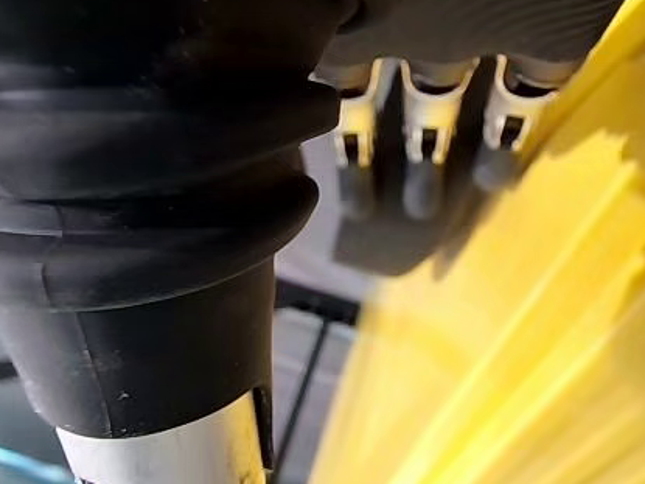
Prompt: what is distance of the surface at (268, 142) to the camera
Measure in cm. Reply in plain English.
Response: The camera depth at the surface at (268, 142) is 6.2 cm.

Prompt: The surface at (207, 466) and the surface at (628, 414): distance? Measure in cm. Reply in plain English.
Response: The direct distance between the surface at (207, 466) and the surface at (628, 414) works out to 10.4 cm.

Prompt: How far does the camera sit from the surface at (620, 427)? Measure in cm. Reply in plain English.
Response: Judging by eye, the surface at (620, 427) is 11.8 cm from the camera.

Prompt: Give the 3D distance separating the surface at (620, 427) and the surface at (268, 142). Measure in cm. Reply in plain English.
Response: distance from the surface at (620, 427) to the surface at (268, 142) is roughly 12.0 cm

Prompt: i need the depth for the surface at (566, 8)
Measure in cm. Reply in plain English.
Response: In this image, the depth of the surface at (566, 8) is roughly 8.0 cm.

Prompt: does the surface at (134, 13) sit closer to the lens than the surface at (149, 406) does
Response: yes

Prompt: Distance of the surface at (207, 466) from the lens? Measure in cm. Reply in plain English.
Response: Relative to the camera, the surface at (207, 466) sits at a depth of 8.9 cm.

